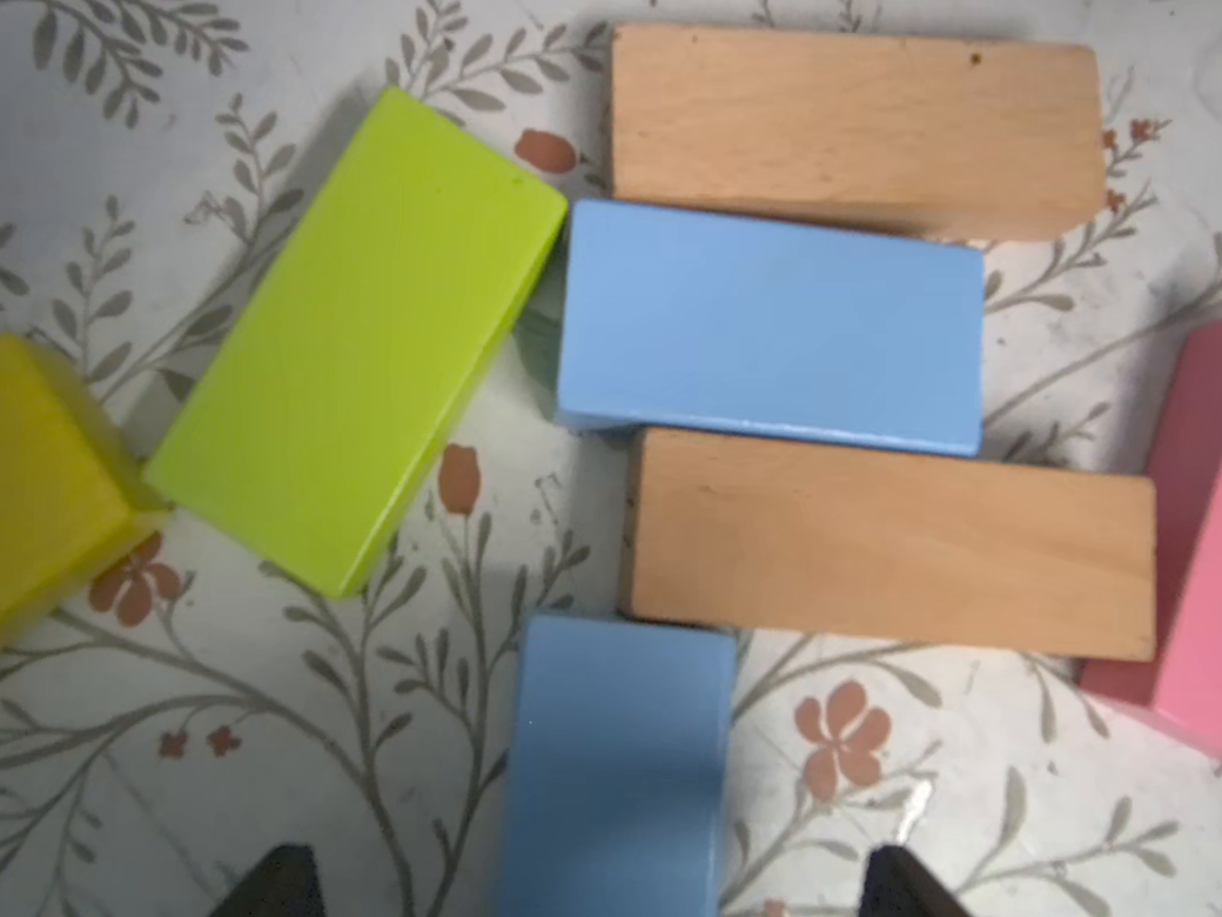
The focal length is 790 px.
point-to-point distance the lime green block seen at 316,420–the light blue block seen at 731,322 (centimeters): 6
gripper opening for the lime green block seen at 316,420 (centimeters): 3
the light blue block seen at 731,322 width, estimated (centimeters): 3
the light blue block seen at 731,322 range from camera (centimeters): 11
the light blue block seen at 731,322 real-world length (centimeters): 6
